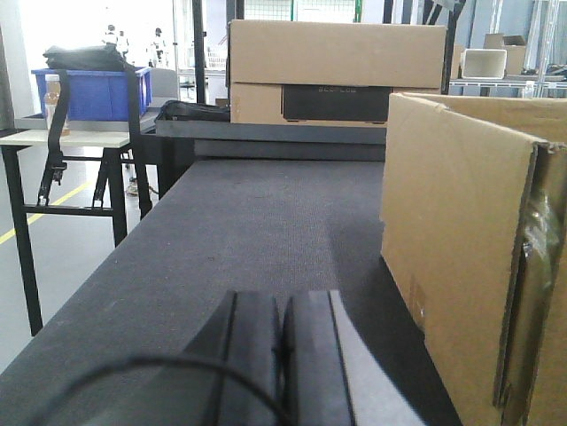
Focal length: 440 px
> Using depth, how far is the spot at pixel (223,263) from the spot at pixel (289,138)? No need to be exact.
0.60 meters
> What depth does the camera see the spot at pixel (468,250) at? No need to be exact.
0.27 meters
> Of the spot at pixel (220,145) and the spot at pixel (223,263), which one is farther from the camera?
the spot at pixel (220,145)
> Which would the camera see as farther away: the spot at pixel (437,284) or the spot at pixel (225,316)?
the spot at pixel (437,284)
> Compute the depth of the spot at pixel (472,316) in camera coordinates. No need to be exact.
0.27 meters
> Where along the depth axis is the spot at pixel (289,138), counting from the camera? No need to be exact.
1.08 meters
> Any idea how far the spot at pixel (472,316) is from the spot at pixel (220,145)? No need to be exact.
0.89 meters
